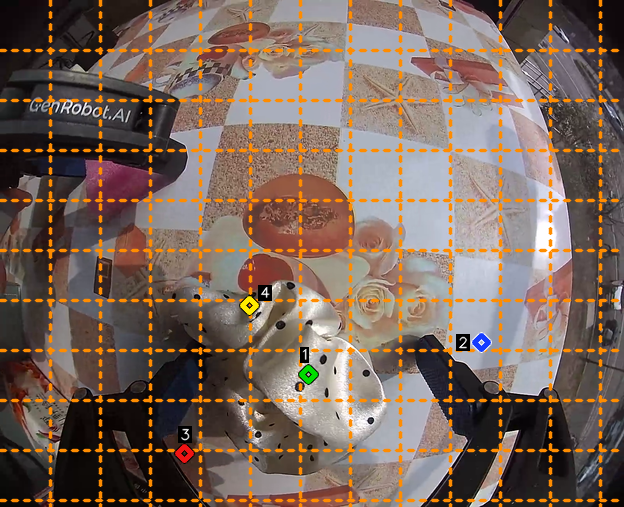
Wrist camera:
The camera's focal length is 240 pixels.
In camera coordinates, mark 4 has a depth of 88 mm.
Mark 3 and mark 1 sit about 127 mm from each other.
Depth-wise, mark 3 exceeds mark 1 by 31 mm.
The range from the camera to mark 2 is 107 mm.
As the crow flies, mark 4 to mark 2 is 123 mm.
